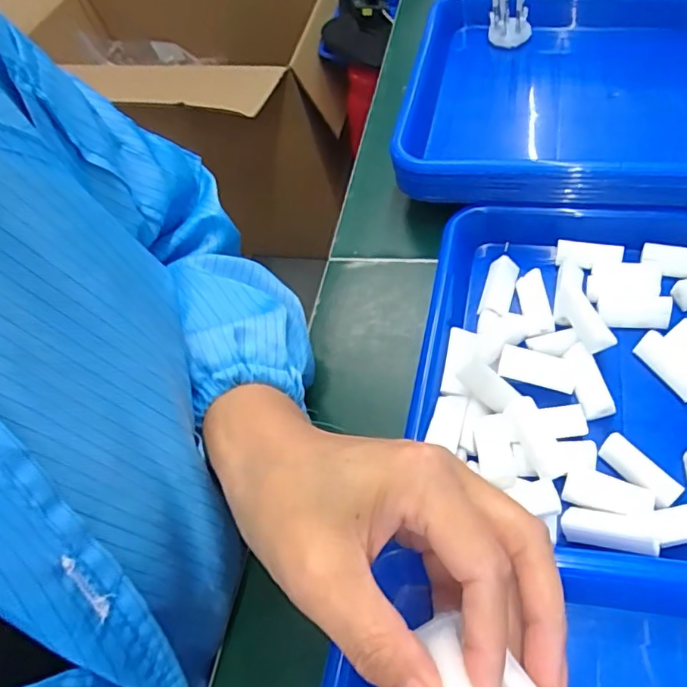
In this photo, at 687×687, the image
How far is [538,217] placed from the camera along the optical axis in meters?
0.365

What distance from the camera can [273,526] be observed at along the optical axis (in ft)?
0.655

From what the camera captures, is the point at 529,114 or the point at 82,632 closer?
the point at 82,632

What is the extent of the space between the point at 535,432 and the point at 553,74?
35.4cm

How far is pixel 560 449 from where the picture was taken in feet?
0.912

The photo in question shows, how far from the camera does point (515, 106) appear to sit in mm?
429

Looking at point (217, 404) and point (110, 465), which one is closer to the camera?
point (110, 465)

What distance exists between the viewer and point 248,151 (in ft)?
3.542

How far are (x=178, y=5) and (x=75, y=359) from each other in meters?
1.459

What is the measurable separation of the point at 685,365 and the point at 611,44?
0.351m

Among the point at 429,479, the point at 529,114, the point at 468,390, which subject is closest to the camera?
the point at 429,479

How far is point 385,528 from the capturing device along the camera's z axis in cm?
18.8

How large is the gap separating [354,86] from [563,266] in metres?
0.879

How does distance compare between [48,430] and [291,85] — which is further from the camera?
[291,85]

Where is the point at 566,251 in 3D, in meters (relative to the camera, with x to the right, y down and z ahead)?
(0.158, -0.064, 0.349)

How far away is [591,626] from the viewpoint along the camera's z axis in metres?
0.241

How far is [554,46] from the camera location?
1.575ft

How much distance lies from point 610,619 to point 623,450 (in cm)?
8.4

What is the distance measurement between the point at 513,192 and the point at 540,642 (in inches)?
11.40

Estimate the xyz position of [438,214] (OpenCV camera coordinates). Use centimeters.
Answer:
(8.2, -10.4, 42.5)

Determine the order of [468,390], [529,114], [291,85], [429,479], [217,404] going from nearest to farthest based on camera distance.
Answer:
[429,479], [217,404], [468,390], [529,114], [291,85]

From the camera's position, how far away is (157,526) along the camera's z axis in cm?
22.3

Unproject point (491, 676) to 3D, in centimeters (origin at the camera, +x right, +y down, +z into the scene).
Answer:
(4.9, 10.6, 16.4)
